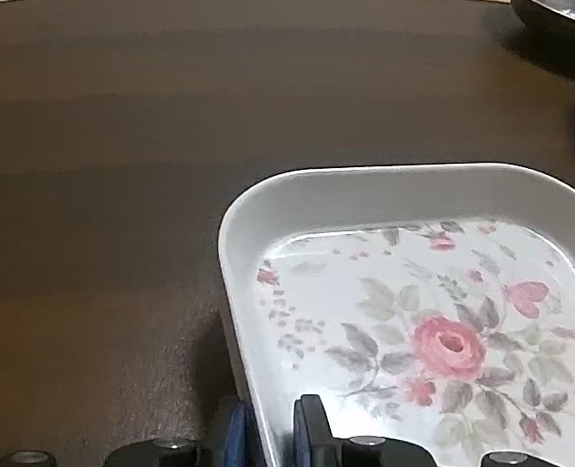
Depth reading at the spot at pixel (39, 379)? 19.4 cm
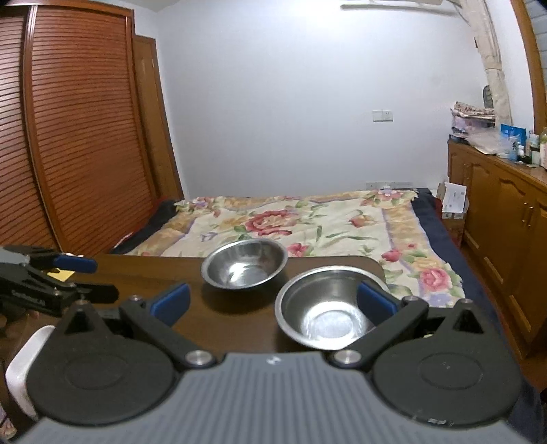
Depth reading at the spot at pixel (186, 201)? 145.2 cm
